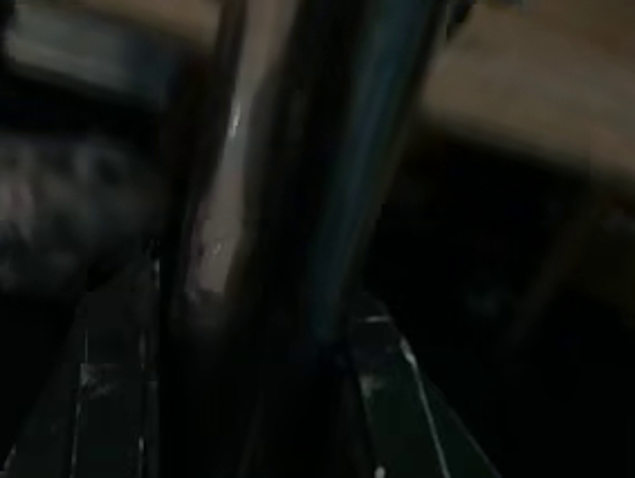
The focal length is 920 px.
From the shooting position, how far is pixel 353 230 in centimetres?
8.2

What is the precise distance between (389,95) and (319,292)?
19 millimetres

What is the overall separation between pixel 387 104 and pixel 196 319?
27 millimetres

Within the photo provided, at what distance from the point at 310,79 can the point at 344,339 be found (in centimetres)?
2.7

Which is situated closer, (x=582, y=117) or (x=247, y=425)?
(x=247, y=425)

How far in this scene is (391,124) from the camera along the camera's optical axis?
0.256 feet

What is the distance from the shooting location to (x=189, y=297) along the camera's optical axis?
85 millimetres

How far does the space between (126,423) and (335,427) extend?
0.069ft

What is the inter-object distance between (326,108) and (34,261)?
1.18 m

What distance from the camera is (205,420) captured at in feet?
0.29

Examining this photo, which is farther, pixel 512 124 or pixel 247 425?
pixel 512 124

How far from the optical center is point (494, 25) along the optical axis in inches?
28.95

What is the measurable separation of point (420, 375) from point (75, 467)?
3.3 cm

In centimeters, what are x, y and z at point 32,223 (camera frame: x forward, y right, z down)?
(118.7, -38.4, -2.0)

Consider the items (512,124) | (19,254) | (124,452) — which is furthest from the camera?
(19,254)

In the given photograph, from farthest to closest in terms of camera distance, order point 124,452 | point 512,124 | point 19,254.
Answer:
point 19,254, point 512,124, point 124,452

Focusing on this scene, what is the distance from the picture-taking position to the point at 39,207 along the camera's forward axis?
119.6 centimetres

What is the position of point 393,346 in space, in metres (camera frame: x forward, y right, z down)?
(0.090, 0.007, 0.010)

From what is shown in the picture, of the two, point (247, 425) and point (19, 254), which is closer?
point (247, 425)

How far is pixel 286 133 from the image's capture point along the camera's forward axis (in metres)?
0.08

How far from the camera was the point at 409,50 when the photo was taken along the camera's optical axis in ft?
0.25

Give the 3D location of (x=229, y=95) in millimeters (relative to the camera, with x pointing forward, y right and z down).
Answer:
(77, -7, -12)

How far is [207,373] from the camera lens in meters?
0.09
